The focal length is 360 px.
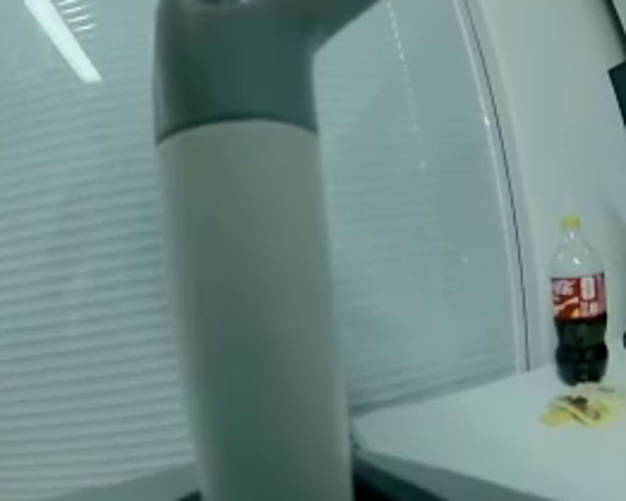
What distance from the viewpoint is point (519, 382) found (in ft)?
1.62

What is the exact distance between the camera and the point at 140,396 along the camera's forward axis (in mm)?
479

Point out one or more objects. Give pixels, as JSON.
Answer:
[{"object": "white broom stick", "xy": [260, 363]}]

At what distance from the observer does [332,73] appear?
55.0cm

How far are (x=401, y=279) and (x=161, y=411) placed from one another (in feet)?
1.36

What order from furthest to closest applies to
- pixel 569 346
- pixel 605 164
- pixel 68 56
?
pixel 605 164
pixel 68 56
pixel 569 346

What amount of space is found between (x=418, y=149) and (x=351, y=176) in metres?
0.12

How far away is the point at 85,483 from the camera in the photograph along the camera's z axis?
45.3 cm

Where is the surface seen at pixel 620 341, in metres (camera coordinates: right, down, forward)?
(0.578, 0.163, 0.543)

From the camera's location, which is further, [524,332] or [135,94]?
[524,332]

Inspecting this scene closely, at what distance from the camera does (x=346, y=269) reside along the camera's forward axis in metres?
0.54

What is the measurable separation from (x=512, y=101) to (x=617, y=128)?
0.29 metres

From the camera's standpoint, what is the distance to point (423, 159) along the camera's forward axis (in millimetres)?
567

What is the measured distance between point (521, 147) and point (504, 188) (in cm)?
8.2

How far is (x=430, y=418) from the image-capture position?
1.468 ft

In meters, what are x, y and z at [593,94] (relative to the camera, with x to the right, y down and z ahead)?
(0.581, -0.337, 0.618)

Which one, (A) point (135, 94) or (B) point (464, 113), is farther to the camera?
(B) point (464, 113)

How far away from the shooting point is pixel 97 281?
479 mm
